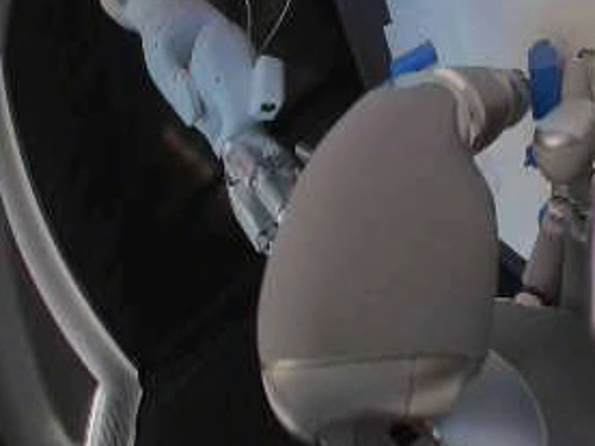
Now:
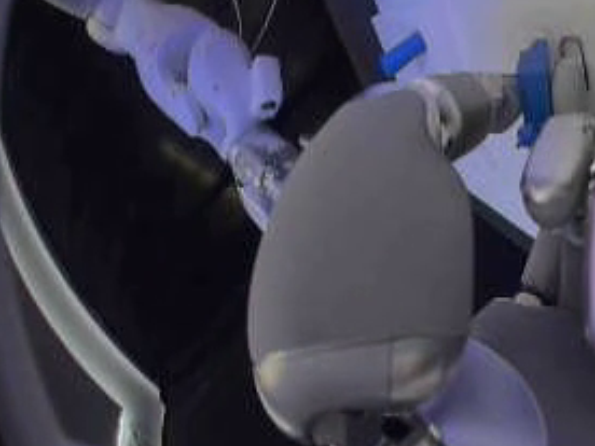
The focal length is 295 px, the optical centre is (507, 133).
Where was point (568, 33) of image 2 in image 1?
[586, 46]
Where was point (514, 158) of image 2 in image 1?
[519, 179]
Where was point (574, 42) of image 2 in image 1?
[593, 55]
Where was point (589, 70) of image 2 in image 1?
out of view
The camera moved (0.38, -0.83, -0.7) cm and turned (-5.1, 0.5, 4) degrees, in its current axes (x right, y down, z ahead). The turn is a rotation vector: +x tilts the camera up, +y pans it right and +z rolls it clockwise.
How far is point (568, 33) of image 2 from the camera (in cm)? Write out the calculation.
Match in image 1: (586, 46)
Lens distortion: too large to triangulate
Depth by eye ≈ 13.3 cm
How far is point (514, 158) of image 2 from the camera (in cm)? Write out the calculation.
Match in image 1: (519, 179)
Lens distortion: too large to triangulate
Depth by eye ≈ 25.4 cm
